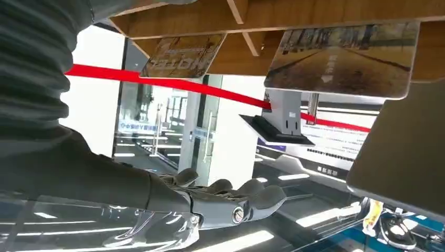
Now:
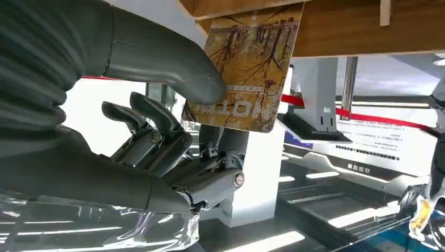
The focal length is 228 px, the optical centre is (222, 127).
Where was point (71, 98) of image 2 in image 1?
hidden
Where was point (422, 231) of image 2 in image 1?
[373, 228]
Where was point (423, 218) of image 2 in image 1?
[375, 216]
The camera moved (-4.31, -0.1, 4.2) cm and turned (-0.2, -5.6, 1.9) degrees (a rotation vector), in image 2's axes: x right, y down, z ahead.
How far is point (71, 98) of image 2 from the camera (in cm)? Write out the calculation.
Same point in image 1: hidden, so can't triangulate
Depth ≈ 269.5 cm
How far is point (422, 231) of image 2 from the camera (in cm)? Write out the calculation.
Same point in image 1: (373, 228)
Lens distortion: small
Corrected for the turn = (373, 228) rotated by (0.2, 5.6, -1.9) degrees = (411, 229)
Parallax in x = 411 − 422 = -11 px
Pixels from centre = 411 − 222 = 189 px
Depth = (focal length × move right − pixels from centre × move ahead) / parallax = (228 × (-4.31) − 189 × 4.2) / (-11) = (-982.68 − 793.8) / (-11) = -1776.48 / (-11) = 161.5 cm
